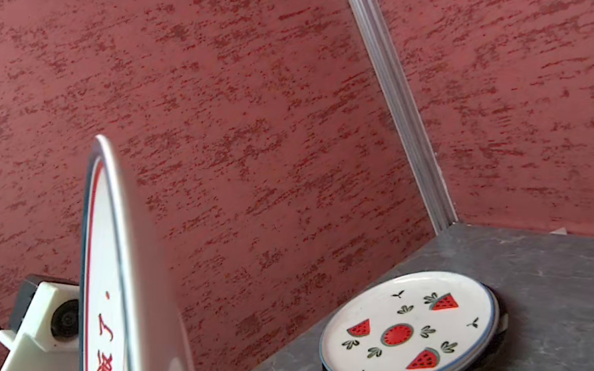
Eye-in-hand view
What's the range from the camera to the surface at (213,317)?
70.8 centimetres.
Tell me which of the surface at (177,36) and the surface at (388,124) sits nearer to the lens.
The surface at (177,36).
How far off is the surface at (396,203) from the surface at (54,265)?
57.8 centimetres.
